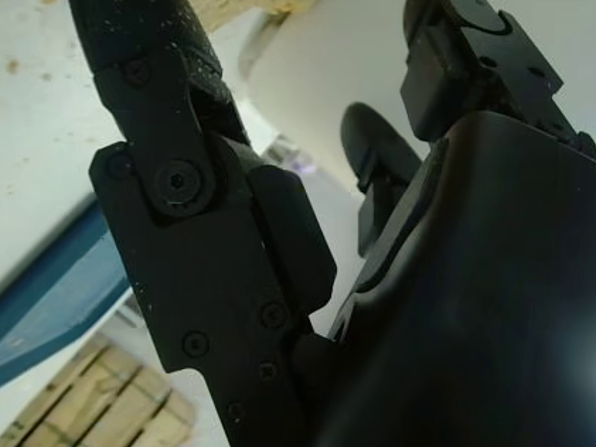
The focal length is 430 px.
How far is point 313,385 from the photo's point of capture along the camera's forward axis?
0.071 m

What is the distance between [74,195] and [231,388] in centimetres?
12.8

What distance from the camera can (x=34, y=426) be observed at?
2899 millimetres

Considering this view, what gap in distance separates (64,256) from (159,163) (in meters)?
0.136

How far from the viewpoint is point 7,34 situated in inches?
3.31

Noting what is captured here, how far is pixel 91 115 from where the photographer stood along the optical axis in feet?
0.439

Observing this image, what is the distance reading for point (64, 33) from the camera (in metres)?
0.097

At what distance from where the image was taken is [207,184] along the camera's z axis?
7.3 centimetres

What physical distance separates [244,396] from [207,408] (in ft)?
12.592

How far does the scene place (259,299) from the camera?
0.072 meters

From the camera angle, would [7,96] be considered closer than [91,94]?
Yes

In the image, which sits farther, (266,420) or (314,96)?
(314,96)

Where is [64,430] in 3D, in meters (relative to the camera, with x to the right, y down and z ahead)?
(-1.534, 1.366, 2.979)

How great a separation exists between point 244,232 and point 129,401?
3537mm

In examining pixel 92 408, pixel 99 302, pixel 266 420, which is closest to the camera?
pixel 266 420

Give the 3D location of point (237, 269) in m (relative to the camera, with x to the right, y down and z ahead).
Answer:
(-0.010, 0.008, 0.073)

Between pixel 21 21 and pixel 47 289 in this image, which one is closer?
pixel 21 21

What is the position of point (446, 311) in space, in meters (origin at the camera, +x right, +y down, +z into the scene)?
(0.020, 0.012, 0.056)

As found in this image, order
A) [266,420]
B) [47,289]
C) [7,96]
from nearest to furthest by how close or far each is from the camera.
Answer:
[266,420] → [7,96] → [47,289]

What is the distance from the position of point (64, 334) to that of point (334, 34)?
298mm

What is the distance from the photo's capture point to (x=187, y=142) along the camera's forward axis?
0.239 feet

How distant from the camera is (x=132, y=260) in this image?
0.074 metres

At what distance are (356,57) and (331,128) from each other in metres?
0.036
